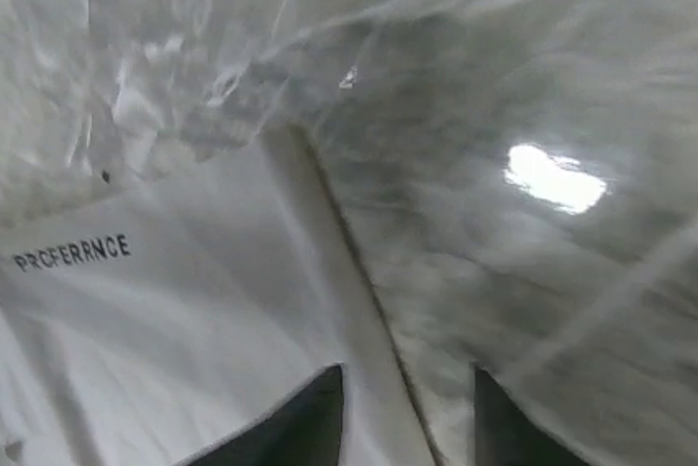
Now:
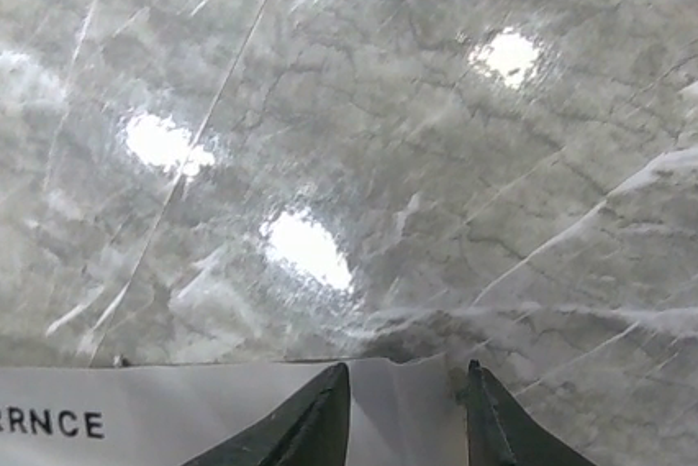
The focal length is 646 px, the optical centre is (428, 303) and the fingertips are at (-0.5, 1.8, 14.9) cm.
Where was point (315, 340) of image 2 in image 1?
[193, 118]
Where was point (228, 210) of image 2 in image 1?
[119, 26]
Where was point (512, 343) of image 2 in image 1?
[304, 73]
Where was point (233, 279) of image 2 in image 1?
[137, 84]
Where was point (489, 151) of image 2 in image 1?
out of view
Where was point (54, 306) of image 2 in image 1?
[64, 142]
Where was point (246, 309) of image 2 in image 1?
[150, 106]
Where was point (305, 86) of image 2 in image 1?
out of view
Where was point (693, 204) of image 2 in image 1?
out of view
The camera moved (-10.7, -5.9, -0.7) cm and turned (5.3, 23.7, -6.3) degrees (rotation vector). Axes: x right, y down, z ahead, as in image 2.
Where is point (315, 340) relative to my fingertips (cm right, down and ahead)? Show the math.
Match in image 1: (193, 118)
Lens distortion: small
Without the rotation = (193, 118) rotated by (-5.3, -23.7, 6.3) degrees = (-147, 91)
Parallax in x = -147 - 315 = -462 px
Pixels from centre = -147 - 428 = -575 px
Depth = (focal length * move right - pixels from centre * move ahead) / parallax = (646 * (-10.7) - (-575) * (-0.7)) / (-462) = (-6912.2 - 402.5) / (-462) = -7314.7 / (-462) = 15.8 cm
Right of the camera = (x - centre x) * depth / focal length = (315 - 428) * 15.8 / 646 = -2.8 cm
Down from the camera = (y - centre y) * depth / focal length = (340 - 303) * 15.8 / 646 = 0.9 cm
Offset = (right, down, depth) - fingertips = (-2.8, 0.9, 15.8) - (-0.5, 1.8, 14.9) = (-2.3, -0.9, 0.9) cm
Between the fingers? maybe
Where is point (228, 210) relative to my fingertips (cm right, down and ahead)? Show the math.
Match in image 1: (119, 26)
Lens distortion: small
Without the rotation = (119, 26) rotated by (-5.3, -23.7, 6.3) degrees = (-245, -47)
Parallax in x = -245 - 228 = -473 px
Pixels from centre = -245 - 428 = -673 px
Depth = (focal length * move right - pixels from centre * move ahead) / parallax = (646 * (-10.7) - (-673) * (-0.7)) / (-473) = (-6912.2 - 471.1) / (-473) = -7383.3 / (-473) = 15.6 cm
Right of the camera = (x - centre x) * depth / focal length = (228 - 428) * 15.6 / 646 = -4.8 cm
Down from the camera = (y - centre y) * depth / focal length = (210 - 303) * 15.6 / 646 = -2.2 cm
Offset = (right, down, depth) - fingertips = (-4.8, -2.2, 15.6) - (-0.5, 1.8, 14.9) = (-4.3, -4.0, 0.7) cm
Between the fingers? no
